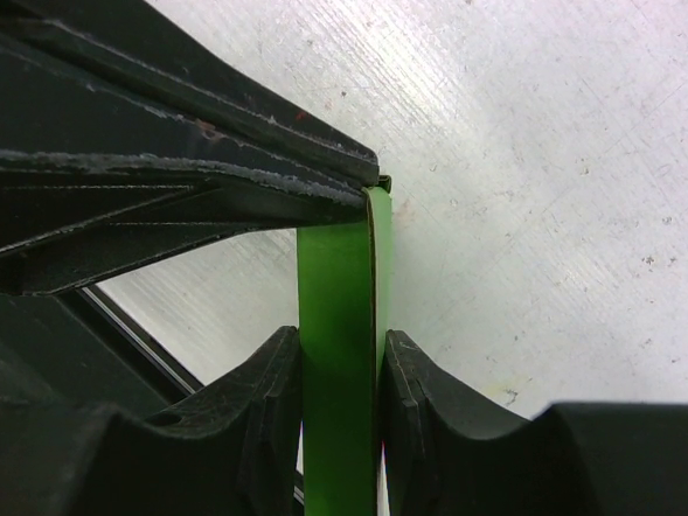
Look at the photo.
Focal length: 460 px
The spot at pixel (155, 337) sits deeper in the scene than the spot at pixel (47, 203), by fourteen centimetres.
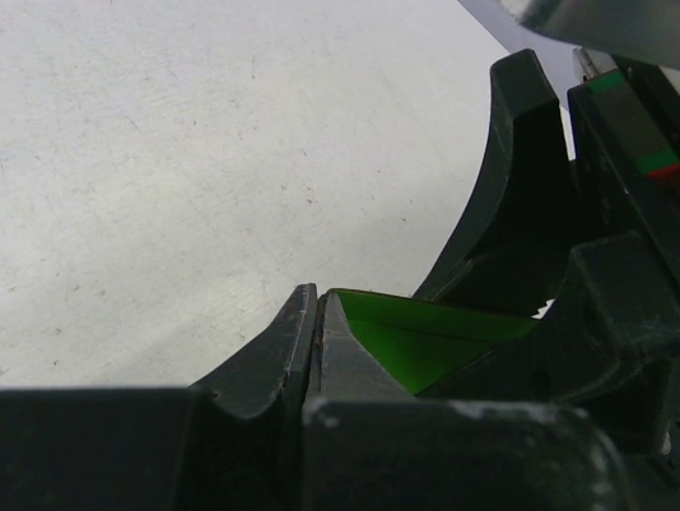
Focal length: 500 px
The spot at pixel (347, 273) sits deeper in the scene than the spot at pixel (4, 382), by eleven centimetres.
